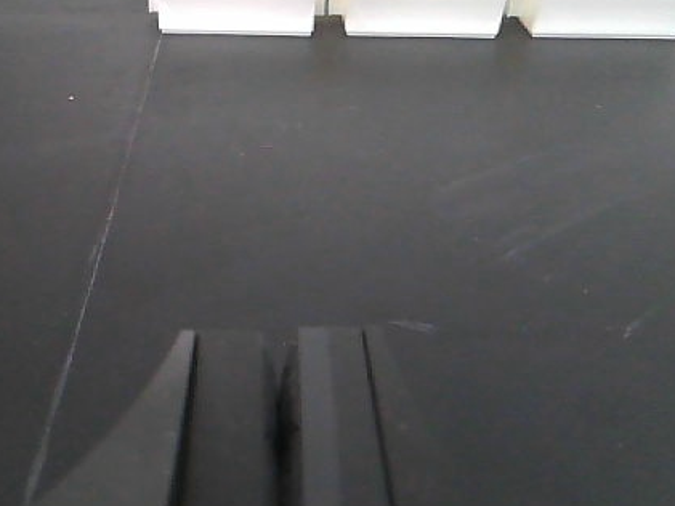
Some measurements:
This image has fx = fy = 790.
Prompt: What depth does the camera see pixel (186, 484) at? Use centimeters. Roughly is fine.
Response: 8 cm.

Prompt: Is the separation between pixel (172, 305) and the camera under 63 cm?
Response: Yes.

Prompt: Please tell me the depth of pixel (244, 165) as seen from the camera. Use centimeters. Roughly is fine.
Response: 47 cm.

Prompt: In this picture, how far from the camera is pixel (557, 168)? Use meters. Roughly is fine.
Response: 0.50 m.

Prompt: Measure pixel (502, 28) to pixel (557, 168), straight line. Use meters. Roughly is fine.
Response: 0.25 m.

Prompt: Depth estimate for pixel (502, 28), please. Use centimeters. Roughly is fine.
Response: 70 cm.

